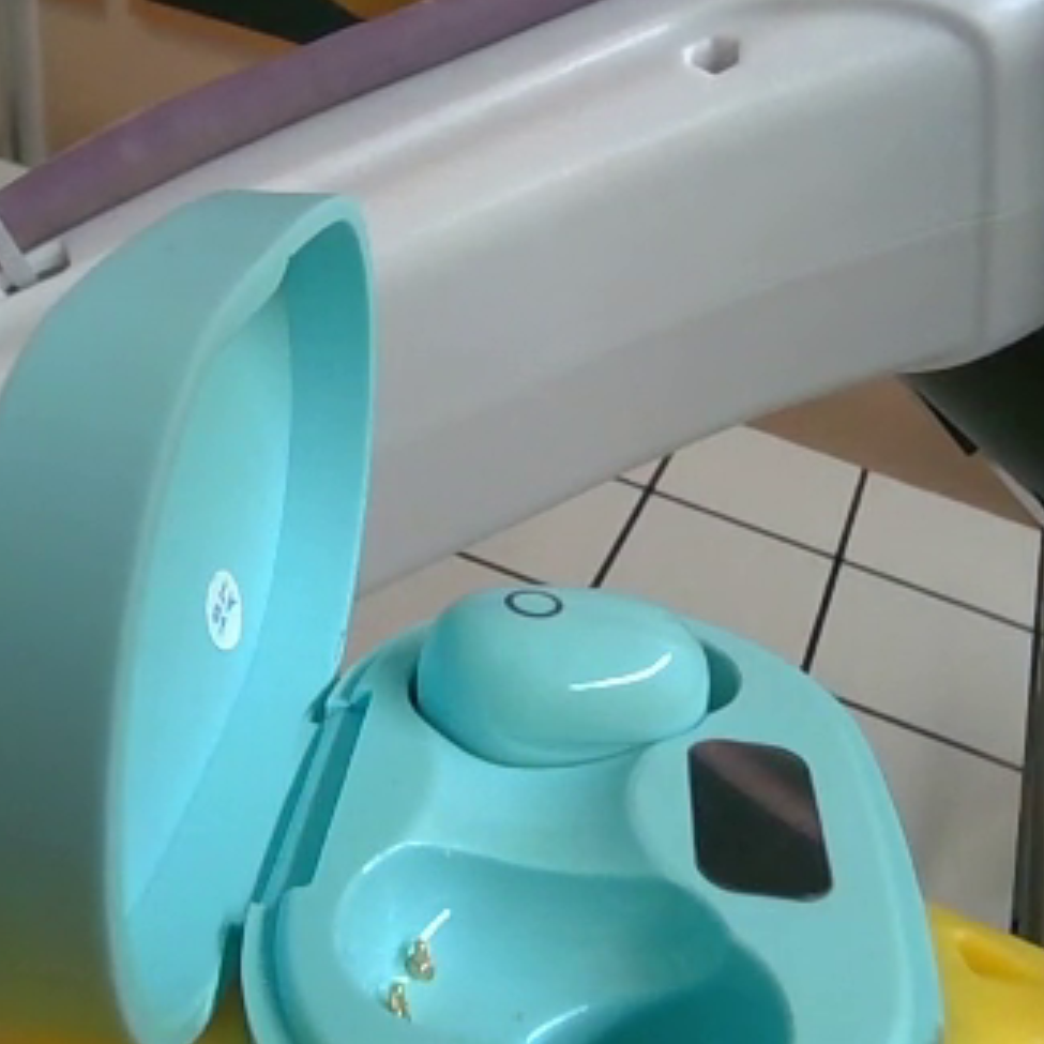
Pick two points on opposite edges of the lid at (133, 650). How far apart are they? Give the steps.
Real size ≈ 5.2 cm
Edge pixels: (44, 1025), (242, 194)
Size in pixels = √((242 - 44)² + (1025 - 194)²) = 854 px
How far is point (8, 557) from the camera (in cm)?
6.2
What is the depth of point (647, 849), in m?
0.081
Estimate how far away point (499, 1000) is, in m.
0.077
